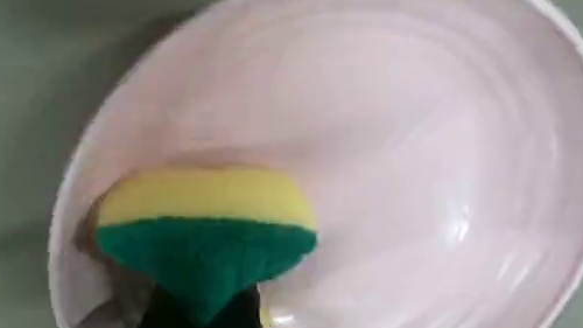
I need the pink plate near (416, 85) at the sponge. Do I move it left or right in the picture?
left

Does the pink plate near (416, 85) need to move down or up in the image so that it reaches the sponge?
down

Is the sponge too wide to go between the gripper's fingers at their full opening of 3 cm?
Yes

